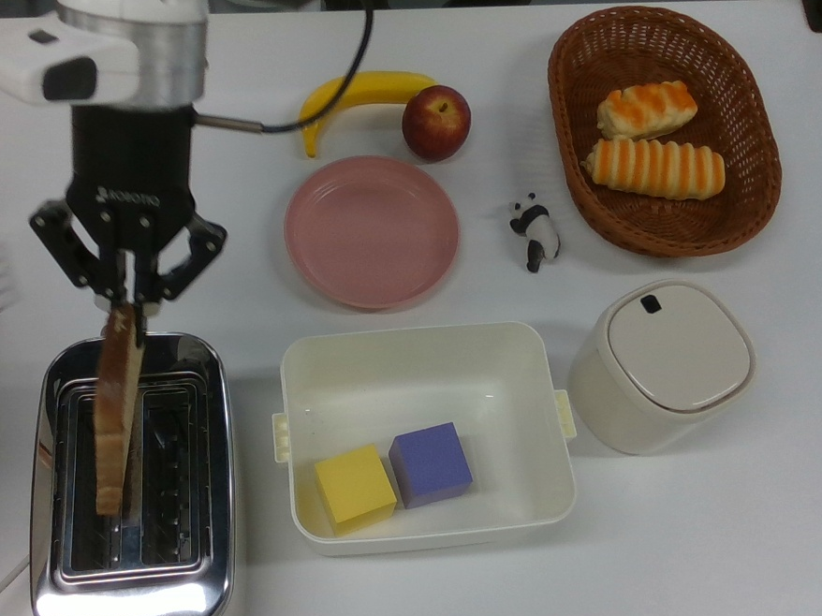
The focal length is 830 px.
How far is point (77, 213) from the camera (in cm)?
55.1
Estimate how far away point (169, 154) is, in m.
0.52
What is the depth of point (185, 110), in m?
0.53
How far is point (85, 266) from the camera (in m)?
0.57
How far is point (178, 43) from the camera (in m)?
0.48
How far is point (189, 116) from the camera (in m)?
0.53
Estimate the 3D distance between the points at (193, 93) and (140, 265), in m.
0.12
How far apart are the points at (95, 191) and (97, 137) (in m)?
0.05
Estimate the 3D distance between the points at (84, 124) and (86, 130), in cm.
0.4
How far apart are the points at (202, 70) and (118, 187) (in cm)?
8.8
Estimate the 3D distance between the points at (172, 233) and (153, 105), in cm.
8.9
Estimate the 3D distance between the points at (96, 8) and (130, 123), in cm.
6.5
